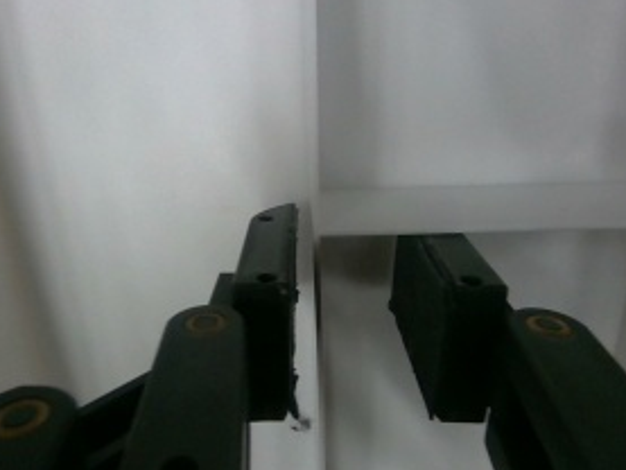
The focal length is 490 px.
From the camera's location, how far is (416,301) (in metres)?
0.084

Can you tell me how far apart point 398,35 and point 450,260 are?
0.050 meters

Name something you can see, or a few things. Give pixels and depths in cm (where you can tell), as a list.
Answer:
- thin upright divider (308, 91): 10.2 cm
- cross wall (520, 211)

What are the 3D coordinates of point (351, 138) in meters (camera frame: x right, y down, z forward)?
(0.008, -0.021, 0.108)

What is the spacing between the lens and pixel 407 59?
0.334 feet

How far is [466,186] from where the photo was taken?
112 mm

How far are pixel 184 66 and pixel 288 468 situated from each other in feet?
0.373

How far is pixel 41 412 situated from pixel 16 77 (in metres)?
0.080

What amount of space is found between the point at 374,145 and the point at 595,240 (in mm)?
58

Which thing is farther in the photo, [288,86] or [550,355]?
[288,86]

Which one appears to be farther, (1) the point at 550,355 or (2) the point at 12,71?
(2) the point at 12,71

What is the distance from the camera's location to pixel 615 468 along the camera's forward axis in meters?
0.047

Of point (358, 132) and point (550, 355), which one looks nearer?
point (550, 355)

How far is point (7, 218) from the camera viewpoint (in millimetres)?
113

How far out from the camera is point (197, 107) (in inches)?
4.14

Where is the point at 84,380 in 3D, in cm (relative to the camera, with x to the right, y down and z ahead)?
(-6.2, 4.0, 13.2)

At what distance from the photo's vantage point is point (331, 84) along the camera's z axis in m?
0.104

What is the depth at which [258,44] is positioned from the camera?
0.100m
